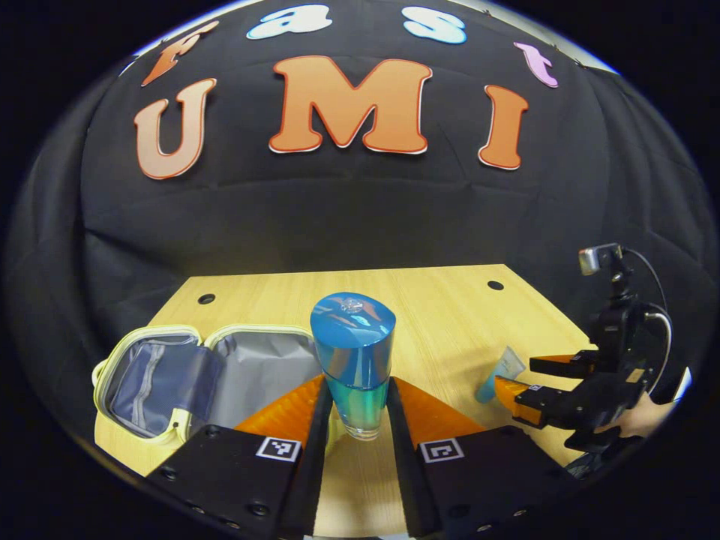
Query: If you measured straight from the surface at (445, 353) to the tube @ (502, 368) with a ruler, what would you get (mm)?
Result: Approx. 159 mm
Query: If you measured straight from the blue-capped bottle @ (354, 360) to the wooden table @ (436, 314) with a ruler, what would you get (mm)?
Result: Approx. 510 mm
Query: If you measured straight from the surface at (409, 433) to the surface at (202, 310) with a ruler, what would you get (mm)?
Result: Approx. 651 mm
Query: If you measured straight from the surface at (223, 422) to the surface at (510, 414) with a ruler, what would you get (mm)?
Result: Approx. 469 mm
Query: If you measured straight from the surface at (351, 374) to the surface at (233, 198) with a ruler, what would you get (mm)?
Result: Approx. 608 mm
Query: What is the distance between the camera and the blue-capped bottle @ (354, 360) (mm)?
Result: Approx. 87 mm
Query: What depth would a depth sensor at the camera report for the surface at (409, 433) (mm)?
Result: Approx. 73 mm
